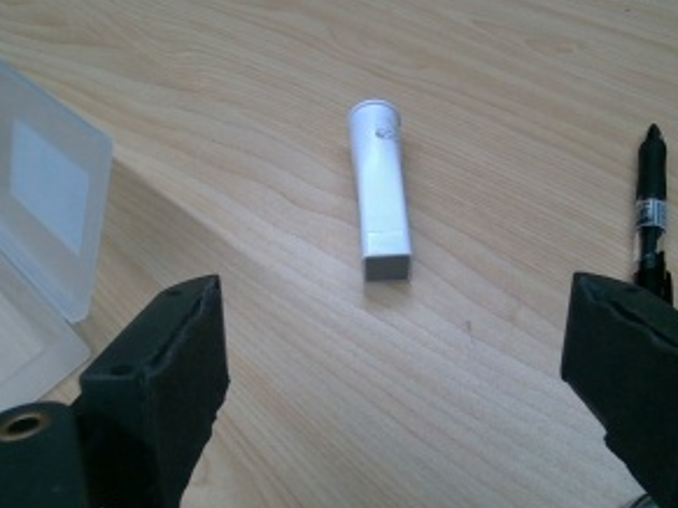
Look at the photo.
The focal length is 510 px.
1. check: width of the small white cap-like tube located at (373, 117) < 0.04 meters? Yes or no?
Yes
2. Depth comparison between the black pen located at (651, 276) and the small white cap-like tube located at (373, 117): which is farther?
Looks like the small white cap-like tube.
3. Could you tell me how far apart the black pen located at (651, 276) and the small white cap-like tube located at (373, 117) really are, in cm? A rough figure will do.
The distance is about 13 centimeters.
